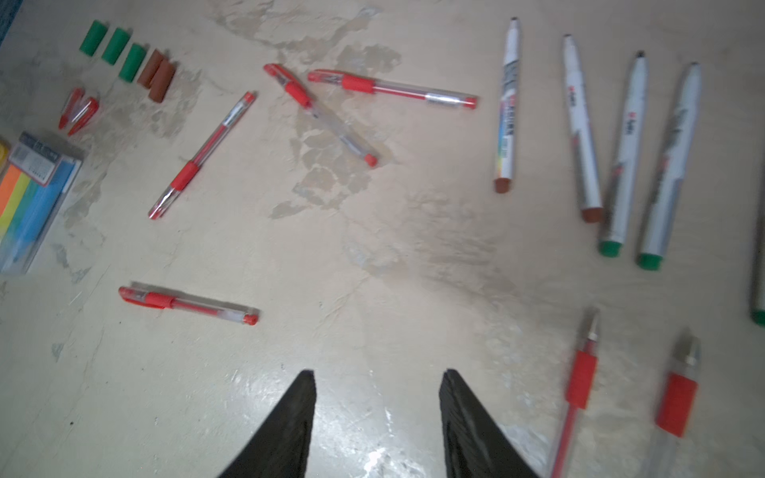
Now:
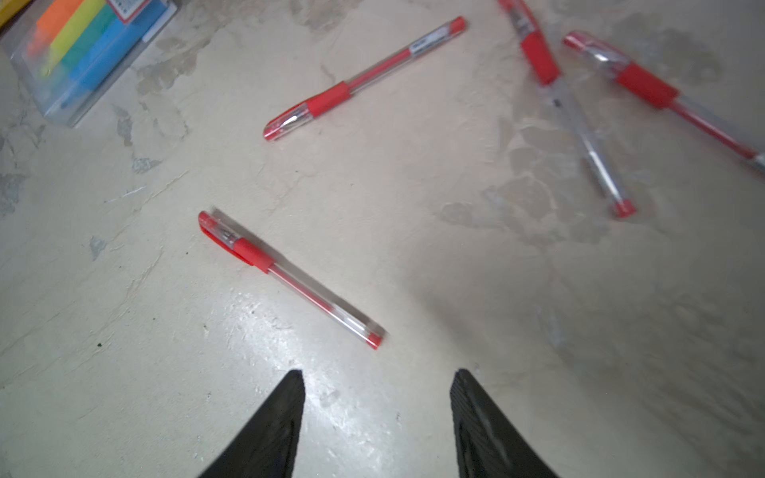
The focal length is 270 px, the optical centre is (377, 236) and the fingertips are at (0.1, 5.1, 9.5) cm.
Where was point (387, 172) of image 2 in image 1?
[234, 204]
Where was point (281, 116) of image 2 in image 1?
[158, 199]
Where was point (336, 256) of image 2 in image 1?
[216, 275]
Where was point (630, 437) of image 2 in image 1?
[423, 302]
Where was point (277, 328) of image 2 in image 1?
[190, 345]
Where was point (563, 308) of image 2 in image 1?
[360, 238]
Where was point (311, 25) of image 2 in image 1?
[167, 134]
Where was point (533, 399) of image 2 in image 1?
[360, 308]
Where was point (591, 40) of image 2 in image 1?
[320, 72]
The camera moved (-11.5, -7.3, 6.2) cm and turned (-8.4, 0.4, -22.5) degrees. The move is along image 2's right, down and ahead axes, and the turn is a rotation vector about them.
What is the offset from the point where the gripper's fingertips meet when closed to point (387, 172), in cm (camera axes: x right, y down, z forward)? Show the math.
Same point in image 1: (234, 204)
Lens distortion: small
Corrected for the turn = (234, 204) rotated by (8.4, -0.4, 22.5) degrees = (257, 108)
Shift in x = 257 - 387 = -130 px
Pixels from centre = 257 - 377 = -120 px
Depth = (focal length · move right - pixels from centre · move ahead) / shift = (270 · (-11.5) - (-120) · 6.2) / (-130) = (-3105 - (-744)) / (-130) = -2361 / (-130) = 18.2 cm
Right of the camera ≈ 0.7 cm
Down from the camera ≈ -4.0 cm
Offset = (right, down, depth) - fingertips = (0.7, -4.0, 18.2) - (0.1, 5.1, 9.5) = (0.6, -9.1, 8.7) cm
Is that point where the fingertips would close? no
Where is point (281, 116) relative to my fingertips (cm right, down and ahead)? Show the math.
Same point in image 1: (158, 199)
Lens distortion: small
Corrected for the turn = (158, 199) rotated by (8.4, -0.4, 22.5) degrees = (183, 70)
Shift in x = 183 - 281 = -98 px
Pixels from centre = 183 - 377 = -194 px
Depth = (focal length · move right - pixels from centre · move ahead) / shift = (270 · (-11.5) - (-194) · 6.2) / (-98) = (-3105 - (-1202.8)) / (-98) = -1902.2 / (-98) = 19.4 cm
Right of the camera ≈ -7.0 cm
Down from the camera ≈ -8.1 cm
Offset = (right, down, depth) - fingertips = (-7.0, -8.1, 19.4) - (0.1, 5.1, 9.5) = (-7.1, -13.2, 9.9) cm
Is that point where the fingertips would close? no
